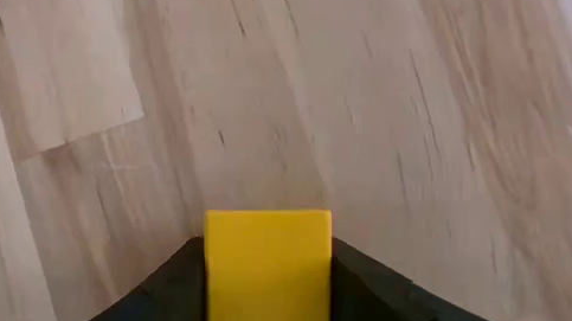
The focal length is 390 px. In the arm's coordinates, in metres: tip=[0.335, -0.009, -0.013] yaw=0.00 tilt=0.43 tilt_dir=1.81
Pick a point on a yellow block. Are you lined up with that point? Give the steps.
Yellow block: at (268, 287)
Going straight down, the gripper lands at: (269, 252)
Offset right in the picture ≈ 0.000 m
Offset up in the picture ≈ -0.006 m
Picture right, in the arm's axes = (cos(yaw), sin(yaw)) = (cos(0.00), sin(0.00)) = (1.000, 0.000)
Picture up, in the arm's axes = (-sin(yaw), cos(yaw)) = (0.000, 1.000)
Move = offset right × picture right + offset up × picture up = 0.000 × (1.000, 0.000) + (-0.006) × (0.000, 1.000) = (0.000, -0.006) m
Target = tip + move = (0.335, -0.009) + (0.000, -0.006) = (0.335, -0.015) m
Length of the move = √(0.000² + (-0.006)²) = 0.006 m
Lined up (within 0.02 m)? 0.006 < 0.02, so yes
